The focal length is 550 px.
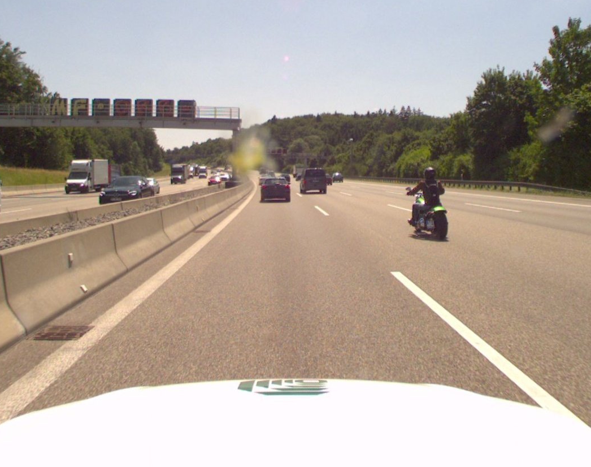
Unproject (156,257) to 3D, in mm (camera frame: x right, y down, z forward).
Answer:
(-2659, 418, 10408)

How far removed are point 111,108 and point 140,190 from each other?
22.3 metres

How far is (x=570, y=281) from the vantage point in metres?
7.71

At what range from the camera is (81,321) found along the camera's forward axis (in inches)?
231

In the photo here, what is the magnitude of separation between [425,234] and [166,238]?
6223 mm

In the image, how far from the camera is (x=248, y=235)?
46.1ft

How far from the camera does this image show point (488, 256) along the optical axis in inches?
397

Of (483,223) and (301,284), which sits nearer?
(301,284)

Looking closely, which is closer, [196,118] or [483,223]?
[483,223]

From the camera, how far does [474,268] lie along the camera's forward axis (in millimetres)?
8761

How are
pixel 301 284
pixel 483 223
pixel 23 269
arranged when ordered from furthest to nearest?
pixel 483 223 → pixel 301 284 → pixel 23 269

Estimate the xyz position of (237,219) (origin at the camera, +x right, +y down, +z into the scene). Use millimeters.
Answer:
(-2036, -514, 18965)

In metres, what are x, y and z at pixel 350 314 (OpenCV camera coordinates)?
(0.58, 0.84, 6.11)

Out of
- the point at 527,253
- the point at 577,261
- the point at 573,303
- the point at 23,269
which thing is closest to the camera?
the point at 23,269

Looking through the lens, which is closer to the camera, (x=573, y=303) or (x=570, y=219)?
(x=573, y=303)

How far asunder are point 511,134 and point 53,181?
55.8m

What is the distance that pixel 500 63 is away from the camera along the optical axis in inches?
2310

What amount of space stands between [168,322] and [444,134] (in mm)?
77694

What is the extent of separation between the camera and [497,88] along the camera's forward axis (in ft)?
188

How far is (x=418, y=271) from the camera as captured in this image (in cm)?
859

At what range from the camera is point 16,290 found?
218 inches

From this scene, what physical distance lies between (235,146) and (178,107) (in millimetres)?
6289

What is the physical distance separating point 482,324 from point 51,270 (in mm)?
4738
